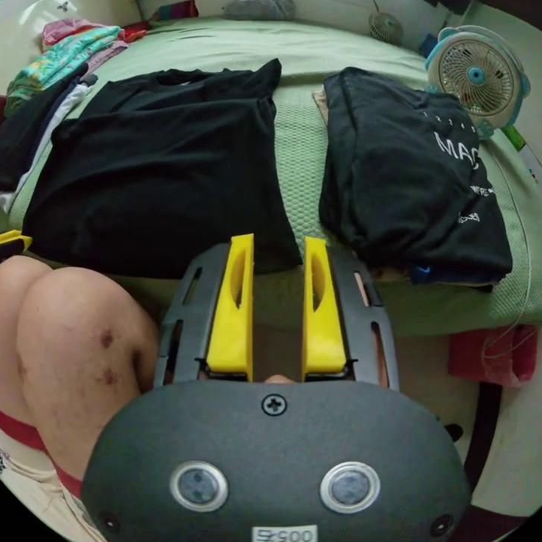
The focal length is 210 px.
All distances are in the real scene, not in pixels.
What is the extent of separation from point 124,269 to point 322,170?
0.27 meters

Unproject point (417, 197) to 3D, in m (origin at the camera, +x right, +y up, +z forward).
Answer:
(0.131, 0.063, 0.152)

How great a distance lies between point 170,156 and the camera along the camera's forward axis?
226mm

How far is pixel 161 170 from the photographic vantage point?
21.8 centimetres

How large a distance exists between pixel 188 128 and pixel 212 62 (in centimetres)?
31.5

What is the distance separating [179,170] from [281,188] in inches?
4.93

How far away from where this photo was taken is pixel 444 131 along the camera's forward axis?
19.8 centimetres

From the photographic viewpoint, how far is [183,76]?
299 millimetres

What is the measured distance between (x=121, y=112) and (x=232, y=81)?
0.718 ft

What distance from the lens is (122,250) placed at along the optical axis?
0.21 meters

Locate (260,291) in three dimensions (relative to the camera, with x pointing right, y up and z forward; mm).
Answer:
(-12, -22, 222)

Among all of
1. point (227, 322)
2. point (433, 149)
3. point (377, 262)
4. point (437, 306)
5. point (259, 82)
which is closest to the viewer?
point (227, 322)

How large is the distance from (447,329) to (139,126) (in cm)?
57.2

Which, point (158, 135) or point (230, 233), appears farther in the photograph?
point (158, 135)

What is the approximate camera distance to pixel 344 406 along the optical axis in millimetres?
47

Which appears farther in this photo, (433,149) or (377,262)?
(433,149)

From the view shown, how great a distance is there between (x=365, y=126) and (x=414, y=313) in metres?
0.23

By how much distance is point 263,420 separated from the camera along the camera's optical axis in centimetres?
4.6

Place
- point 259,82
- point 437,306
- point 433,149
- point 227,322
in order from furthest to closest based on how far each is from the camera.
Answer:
point 259,82 → point 437,306 → point 433,149 → point 227,322

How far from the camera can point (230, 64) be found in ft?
1.09

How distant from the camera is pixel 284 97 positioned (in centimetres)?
27.9

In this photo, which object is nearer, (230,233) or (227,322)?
(227,322)

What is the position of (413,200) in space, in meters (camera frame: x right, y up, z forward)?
(0.125, 0.060, 0.151)
